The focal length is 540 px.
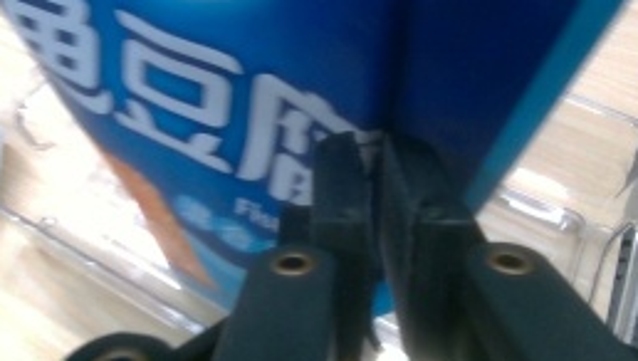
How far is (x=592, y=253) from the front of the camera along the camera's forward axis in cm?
27.7

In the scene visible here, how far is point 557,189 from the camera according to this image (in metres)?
0.295

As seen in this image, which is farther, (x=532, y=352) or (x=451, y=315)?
(x=451, y=315)

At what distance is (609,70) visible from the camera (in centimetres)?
33.5

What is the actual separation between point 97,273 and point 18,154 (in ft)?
0.306

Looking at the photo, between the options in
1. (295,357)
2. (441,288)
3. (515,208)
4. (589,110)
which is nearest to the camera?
(295,357)

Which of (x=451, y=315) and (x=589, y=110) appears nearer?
(x=451, y=315)

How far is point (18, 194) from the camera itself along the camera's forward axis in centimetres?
29.3

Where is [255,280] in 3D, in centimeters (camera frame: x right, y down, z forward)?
(-0.8, 1.2, 6.9)

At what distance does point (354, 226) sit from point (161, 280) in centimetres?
21.2

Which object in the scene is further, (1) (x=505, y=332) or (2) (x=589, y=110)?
(2) (x=589, y=110)

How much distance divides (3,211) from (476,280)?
28.4 cm

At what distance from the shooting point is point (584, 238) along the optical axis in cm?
28.1

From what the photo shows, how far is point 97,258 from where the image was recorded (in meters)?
0.275

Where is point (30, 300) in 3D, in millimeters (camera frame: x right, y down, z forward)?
(-139, 58, 264)

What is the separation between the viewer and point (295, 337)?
0.059 meters

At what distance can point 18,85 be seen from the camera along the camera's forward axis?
33.1 cm

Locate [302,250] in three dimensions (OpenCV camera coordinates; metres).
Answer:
(-0.002, 0.009, 0.074)

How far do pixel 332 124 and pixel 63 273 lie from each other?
21.8 cm

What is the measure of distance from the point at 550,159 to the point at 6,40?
0.352 metres

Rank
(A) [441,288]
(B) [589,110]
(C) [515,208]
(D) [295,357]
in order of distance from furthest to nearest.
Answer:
(B) [589,110]
(C) [515,208]
(A) [441,288]
(D) [295,357]

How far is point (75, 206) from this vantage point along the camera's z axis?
289mm
